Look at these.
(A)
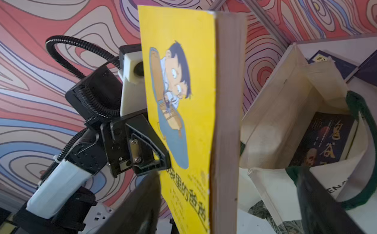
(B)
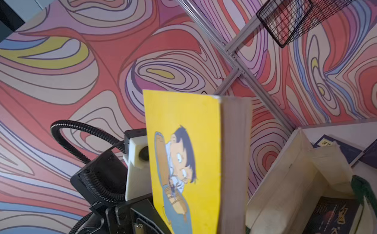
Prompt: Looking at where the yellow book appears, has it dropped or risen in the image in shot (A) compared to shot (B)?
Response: risen

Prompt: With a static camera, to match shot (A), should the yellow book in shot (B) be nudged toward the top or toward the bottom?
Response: toward the top

